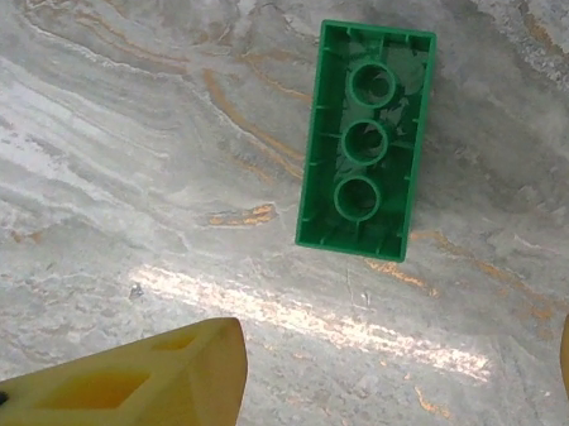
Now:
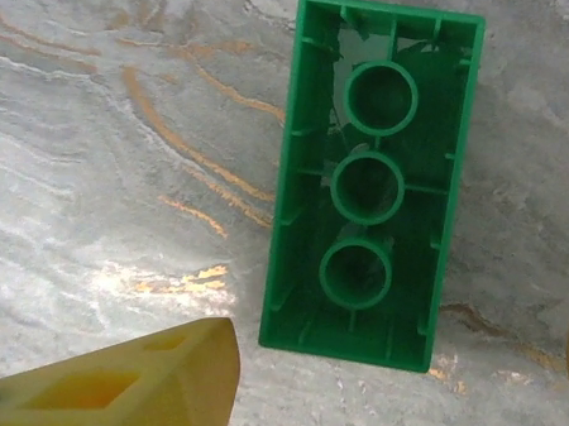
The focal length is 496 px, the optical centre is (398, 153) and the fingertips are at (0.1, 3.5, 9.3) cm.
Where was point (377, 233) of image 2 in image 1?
[372, 172]
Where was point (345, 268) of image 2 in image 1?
[351, 194]
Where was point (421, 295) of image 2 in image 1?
[400, 211]
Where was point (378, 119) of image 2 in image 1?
[371, 99]
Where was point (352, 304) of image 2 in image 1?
[355, 218]
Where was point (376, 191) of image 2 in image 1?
[370, 145]
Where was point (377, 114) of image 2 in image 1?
[371, 96]
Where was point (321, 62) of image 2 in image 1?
[336, 63]
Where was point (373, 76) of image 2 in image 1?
[368, 71]
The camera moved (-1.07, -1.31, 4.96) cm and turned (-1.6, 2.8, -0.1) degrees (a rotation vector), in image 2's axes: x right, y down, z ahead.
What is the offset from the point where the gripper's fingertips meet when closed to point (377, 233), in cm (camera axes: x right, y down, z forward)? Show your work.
Match in image 1: (372, 172)
Lens distortion: small
Corrected for the turn = (372, 172) rotated by (1.6, -2.8, 0.1) degrees = (348, 158)
Shift in y = 158 − 233 = -75 px
Pixels from centre = 158 − 153 = 5 px
Depth = (focal length × move down − pixels from centre × move ahead) / shift = (496 × (-1.31) − 5 × 4.96) / (-75) = (-649.76 − 24.8) / (-75) = -674.56 / (-75) = 9.0 cm
Right of the camera = (x − centre x) × depth / focal length = (377 − 398) × 9.0 / 496 = -0.4 cm
Down from the camera = (y − centre y) × depth / focal length = (233 − 153) × 9.0 / 496 = 1.5 cm
Offset = (right, down, depth) − fingertips = (-0.4, 1.5, 9.0) − (0.1, 3.5, 9.3) = (-0.5, -2.0, -0.3) cm
If I closed now, would that point be between the fingertips? no
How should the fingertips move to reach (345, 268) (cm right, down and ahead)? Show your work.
Match in image 1: (351, 194)
Lens distortion: small
Corrected for the turn = (351, 194) rotated by (1.6, -2.8, 0.1) degrees = (326, 180)
Shift in y = 180 − 268 = -88 px
Pixels from centre = 180 − 153 = 27 px
Depth = (focal length × move down − pixels from centre × move ahead) / shift = (496 × (-1.31) − 27 × 4.96) / (-88) = (-649.76 − 133.92) / (-88) = -783.68 / (-88) = 8.9 cm
Right of the camera = (x − centre x) × depth / focal length = (345 − 398) × 8.9 / 496 = -1.0 cm
Down from the camera = (y − centre y) × depth / focal length = (268 − 153) × 8.9 / 496 = 2.1 cm
Offset = (right, down, depth) − fingertips = (-1.0, 2.1, 8.9) − (0.1, 3.5, 9.3) = (-1.1, -1.4, -0.4) cm
If I closed now, would that point be between the fingertips? maybe
